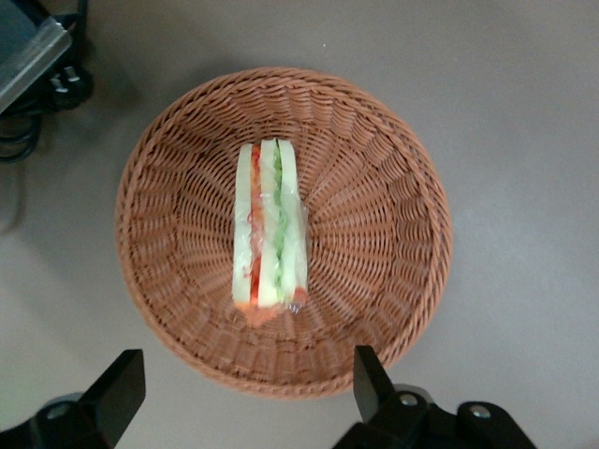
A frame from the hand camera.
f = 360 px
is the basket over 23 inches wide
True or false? false
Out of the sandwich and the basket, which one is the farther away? the basket
